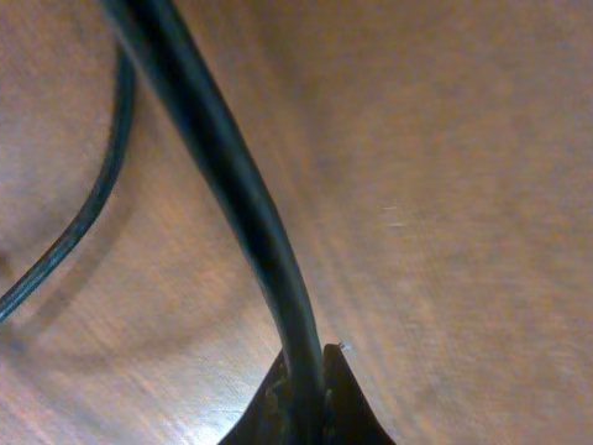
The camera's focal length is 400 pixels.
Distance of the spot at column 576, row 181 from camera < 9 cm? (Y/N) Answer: N
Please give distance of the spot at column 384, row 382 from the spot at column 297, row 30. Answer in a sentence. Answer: The spot at column 384, row 382 and the spot at column 297, row 30 are 15 cm apart.
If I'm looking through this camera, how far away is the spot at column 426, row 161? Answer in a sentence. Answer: Along the camera's viewing axis, the spot at column 426, row 161 is 16 cm out.
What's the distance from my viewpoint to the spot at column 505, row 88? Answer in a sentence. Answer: The distance between the lens and the spot at column 505, row 88 is 16 cm.
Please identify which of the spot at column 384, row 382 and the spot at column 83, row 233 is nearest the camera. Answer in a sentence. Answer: Of the spot at column 384, row 382 and the spot at column 83, row 233, nearest the camera position is the spot at column 83, row 233.
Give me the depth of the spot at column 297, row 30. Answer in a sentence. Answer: The scene depth at the spot at column 297, row 30 is 14 cm.
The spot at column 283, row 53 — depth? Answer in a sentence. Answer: From the lens, the spot at column 283, row 53 is about 15 cm away.
